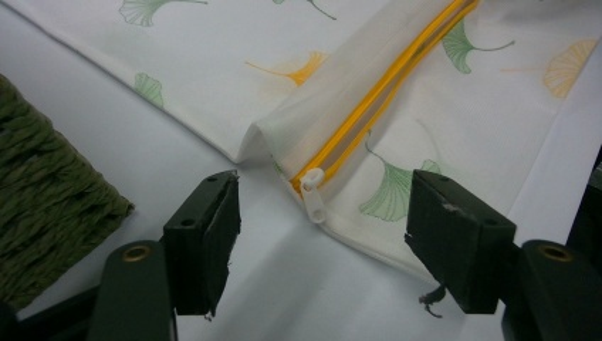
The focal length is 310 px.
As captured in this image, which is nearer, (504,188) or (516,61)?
(504,188)

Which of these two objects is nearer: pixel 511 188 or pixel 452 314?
pixel 452 314

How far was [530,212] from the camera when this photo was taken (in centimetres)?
16.0

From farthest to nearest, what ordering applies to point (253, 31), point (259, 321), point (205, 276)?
point (253, 31)
point (259, 321)
point (205, 276)

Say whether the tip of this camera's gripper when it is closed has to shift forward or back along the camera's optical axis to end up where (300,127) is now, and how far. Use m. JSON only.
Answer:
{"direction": "forward", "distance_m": 0.039}

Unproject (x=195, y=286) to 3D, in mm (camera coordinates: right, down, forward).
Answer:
(-24, 26, 70)

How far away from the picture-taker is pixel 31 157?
9.2 centimetres

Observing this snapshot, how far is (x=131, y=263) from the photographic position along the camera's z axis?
63 millimetres

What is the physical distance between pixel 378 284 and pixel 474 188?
3.06 inches

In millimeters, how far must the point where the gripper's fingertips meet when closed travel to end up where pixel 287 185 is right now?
44

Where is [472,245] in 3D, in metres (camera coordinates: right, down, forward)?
(0.040, 0.017, 0.071)

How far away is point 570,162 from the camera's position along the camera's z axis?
176 millimetres

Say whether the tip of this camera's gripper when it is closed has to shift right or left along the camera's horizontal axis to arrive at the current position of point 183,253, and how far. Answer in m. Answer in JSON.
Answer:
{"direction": "left", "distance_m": 0.036}

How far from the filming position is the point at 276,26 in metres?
0.226

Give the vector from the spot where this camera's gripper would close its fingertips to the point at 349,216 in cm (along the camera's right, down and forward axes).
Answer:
(1.4, 1.5, 3.7)

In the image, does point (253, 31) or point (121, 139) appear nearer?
point (121, 139)

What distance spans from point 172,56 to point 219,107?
5.6 centimetres

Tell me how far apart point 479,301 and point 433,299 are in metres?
0.066

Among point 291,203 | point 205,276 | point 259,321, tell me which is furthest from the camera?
point 291,203

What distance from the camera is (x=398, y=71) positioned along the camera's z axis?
20.1 centimetres

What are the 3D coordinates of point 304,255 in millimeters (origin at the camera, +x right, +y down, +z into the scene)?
(1, 38, 139)

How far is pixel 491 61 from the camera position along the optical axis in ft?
0.718

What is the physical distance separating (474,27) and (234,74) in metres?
0.189

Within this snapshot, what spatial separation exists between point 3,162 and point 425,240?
0.124 m

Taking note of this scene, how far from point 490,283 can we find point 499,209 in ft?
0.344

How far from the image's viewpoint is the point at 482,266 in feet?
0.232

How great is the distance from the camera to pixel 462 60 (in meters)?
0.217
